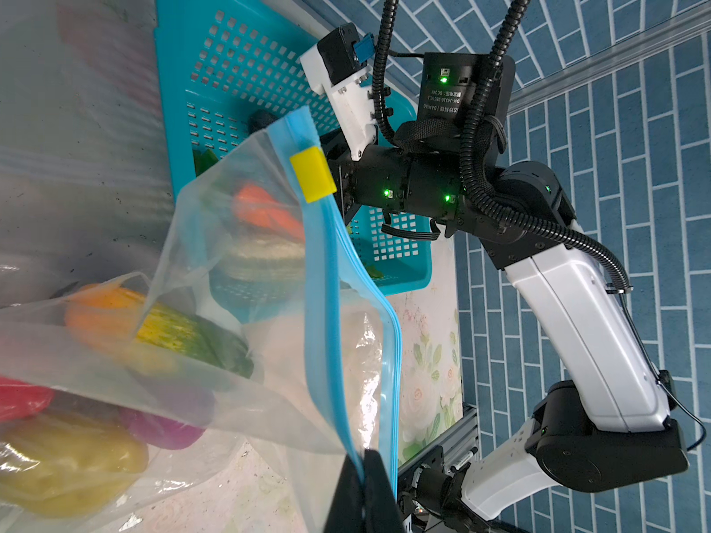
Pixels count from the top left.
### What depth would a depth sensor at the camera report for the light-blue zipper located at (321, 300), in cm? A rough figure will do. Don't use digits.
nine centimetres

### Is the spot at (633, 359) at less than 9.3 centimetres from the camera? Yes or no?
no

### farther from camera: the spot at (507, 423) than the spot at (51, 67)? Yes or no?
yes

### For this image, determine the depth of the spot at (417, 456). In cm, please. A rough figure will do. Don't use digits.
fifty-seven centimetres

